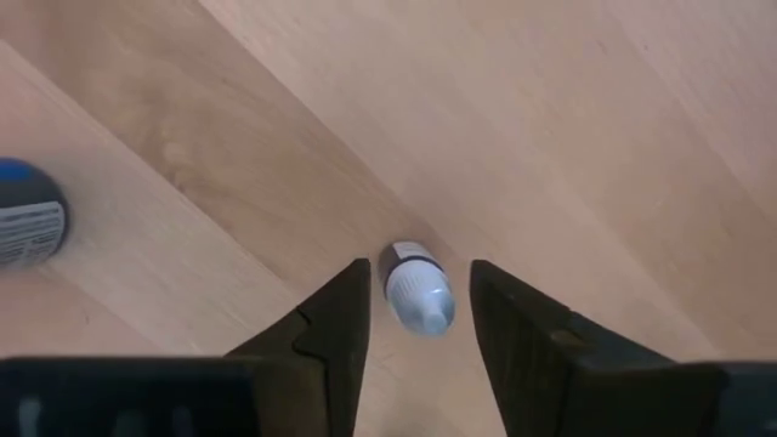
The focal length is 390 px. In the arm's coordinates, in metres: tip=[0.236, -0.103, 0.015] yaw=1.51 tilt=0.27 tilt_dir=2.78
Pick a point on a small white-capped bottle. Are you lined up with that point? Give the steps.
Small white-capped bottle: at (417, 289)
Where the gripper would land: (423, 282)
Error right in the picture ~ -0.002 m
Error up in the picture ~ -0.002 m
Picture right, in the arm's axes = (cos(yaw), sin(yaw)) = (cos(1.51), sin(1.51)) = (0.061, 0.998)
Picture up, in the arm's axes = (-sin(yaw), cos(yaw)) = (-0.998, 0.061)
Move = error right * picture right + error up * picture up = -0.002 * (0.061, 0.998) + (-0.002) * (-0.998, 0.061) = (0.002, -0.002) m
New position = tip + move = (0.236, -0.103) + (0.002, -0.002) = (0.238, -0.105) m
Length of the move = sqrt(0.002**2 + (-0.002)**2) = 0.003 m
Lined up (within 0.02 m)? 0.003 < 0.02, so yes
